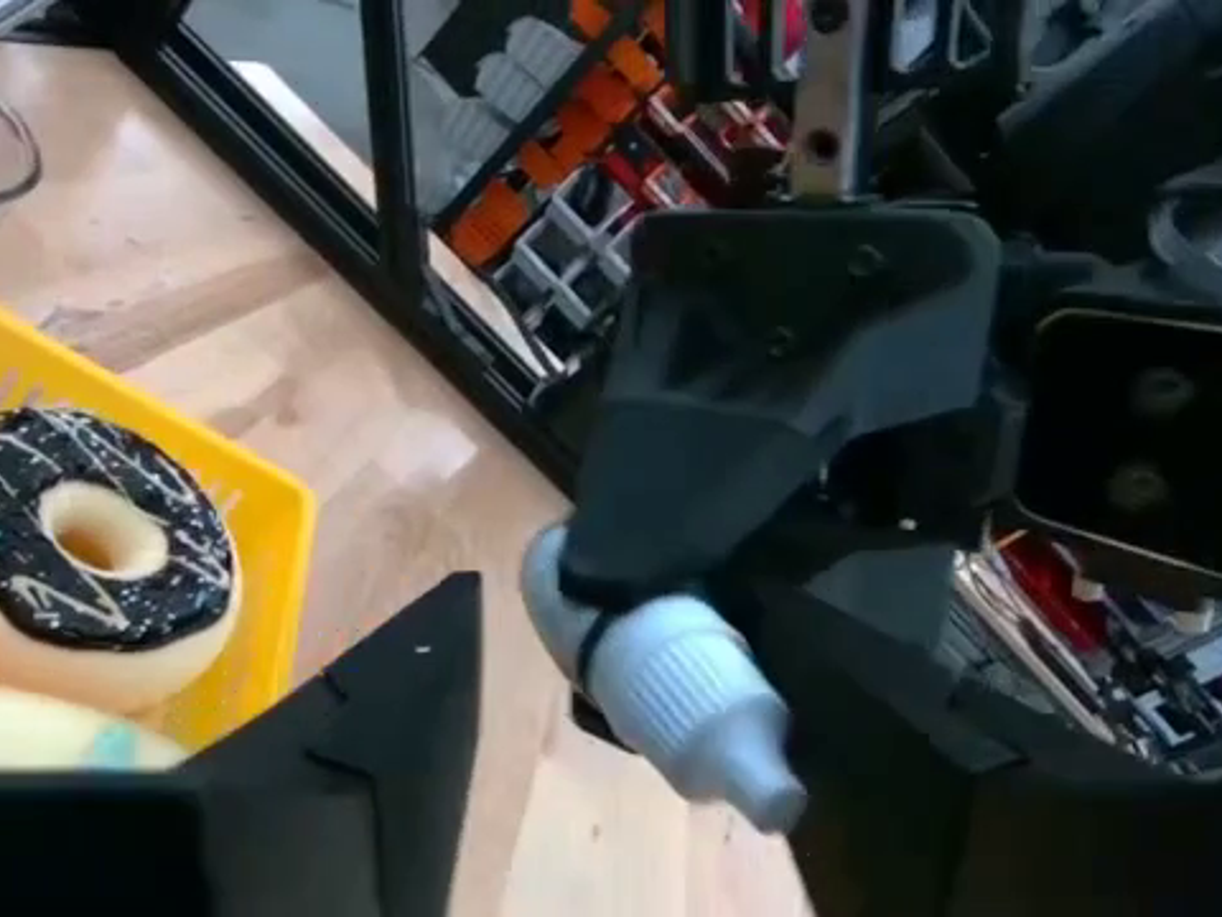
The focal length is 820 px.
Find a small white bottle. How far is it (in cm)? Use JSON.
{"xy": [688, 694], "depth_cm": 8.9}
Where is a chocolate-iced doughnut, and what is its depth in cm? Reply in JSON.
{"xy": [64, 551], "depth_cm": 18.0}
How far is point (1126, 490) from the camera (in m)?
0.143
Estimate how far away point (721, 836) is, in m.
0.401
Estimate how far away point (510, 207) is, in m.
2.261
